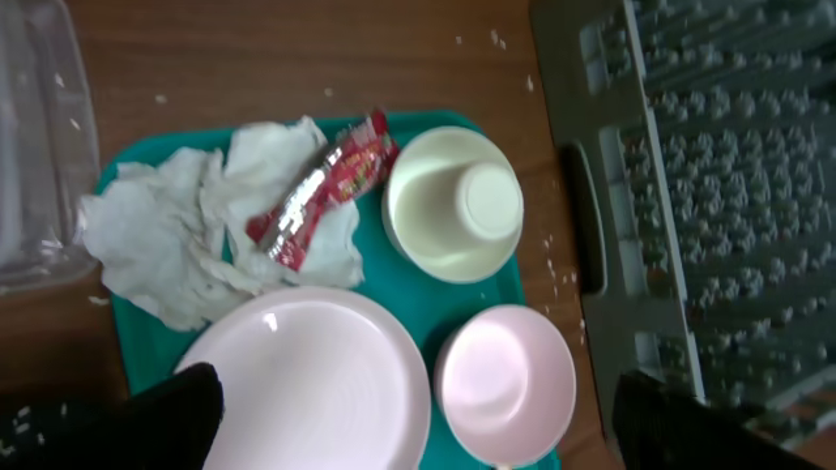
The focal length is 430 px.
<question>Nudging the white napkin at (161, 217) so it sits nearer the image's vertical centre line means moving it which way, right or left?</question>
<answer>right</answer>
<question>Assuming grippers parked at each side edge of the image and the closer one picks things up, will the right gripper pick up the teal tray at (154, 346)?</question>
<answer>no</answer>
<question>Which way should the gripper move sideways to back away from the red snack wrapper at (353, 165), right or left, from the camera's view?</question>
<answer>right</answer>
